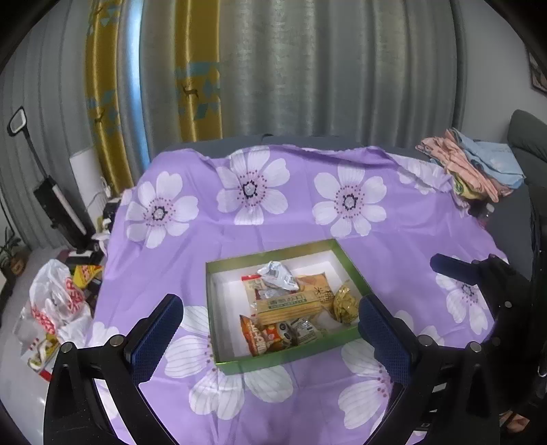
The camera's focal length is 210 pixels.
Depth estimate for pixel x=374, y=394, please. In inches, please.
~9.0 in
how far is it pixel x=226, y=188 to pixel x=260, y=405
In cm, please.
~51.0 cm
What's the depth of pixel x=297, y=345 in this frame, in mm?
~301 mm
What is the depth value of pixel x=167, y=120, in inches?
~32.0 in
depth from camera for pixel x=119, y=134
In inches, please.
~30.3 in
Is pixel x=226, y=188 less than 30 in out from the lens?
yes
